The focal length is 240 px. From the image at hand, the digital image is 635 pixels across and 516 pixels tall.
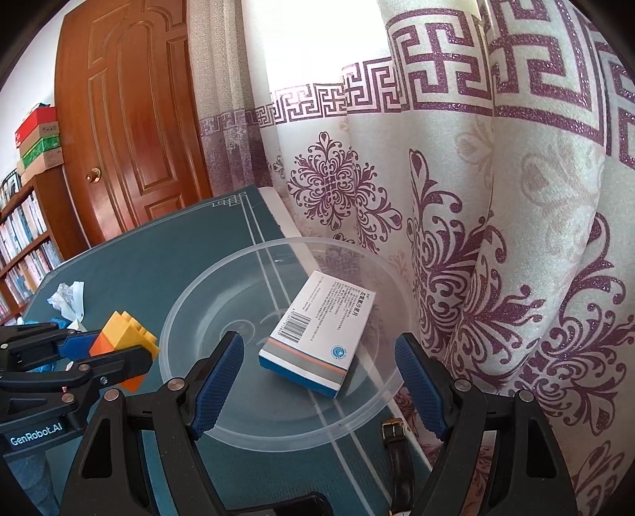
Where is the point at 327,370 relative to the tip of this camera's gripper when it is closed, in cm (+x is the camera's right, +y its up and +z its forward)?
(0.5, -3.3, 2.8)

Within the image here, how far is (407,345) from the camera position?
0.097 meters

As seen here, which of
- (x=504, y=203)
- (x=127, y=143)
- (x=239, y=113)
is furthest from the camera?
(x=127, y=143)

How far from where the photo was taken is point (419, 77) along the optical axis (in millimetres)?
68

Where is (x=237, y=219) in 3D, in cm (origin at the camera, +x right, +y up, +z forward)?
(-15.1, 9.3, 43.4)

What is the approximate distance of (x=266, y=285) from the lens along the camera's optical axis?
0.903 ft

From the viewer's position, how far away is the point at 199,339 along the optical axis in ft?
0.699

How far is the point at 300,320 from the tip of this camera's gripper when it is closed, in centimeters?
6.2

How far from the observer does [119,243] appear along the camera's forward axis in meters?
0.448

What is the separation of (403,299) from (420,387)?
0.387 ft

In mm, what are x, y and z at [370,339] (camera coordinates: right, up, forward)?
(45, -60, 200)

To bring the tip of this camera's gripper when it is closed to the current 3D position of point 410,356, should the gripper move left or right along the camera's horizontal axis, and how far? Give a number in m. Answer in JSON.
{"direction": "right", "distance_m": 0.037}

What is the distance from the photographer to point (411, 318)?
0.173 meters

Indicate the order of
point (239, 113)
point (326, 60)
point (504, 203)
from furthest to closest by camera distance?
point (239, 113) > point (326, 60) > point (504, 203)

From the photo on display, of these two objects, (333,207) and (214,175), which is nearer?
(333,207)

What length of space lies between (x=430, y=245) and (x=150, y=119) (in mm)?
1145

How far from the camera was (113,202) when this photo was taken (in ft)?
2.614

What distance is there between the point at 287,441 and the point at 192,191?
3.581ft

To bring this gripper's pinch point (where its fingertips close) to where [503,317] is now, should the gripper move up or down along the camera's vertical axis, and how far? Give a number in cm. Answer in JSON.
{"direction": "up", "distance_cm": 2.0}

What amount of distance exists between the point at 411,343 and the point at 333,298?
0.115m

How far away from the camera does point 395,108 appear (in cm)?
15.0

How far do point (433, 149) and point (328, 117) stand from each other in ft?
0.806

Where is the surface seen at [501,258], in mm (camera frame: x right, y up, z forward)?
(59, 3, 63)

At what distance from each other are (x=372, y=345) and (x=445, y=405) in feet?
0.447

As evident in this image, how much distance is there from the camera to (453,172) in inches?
3.33

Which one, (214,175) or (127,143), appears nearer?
(214,175)

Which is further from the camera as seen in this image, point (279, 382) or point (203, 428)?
point (279, 382)
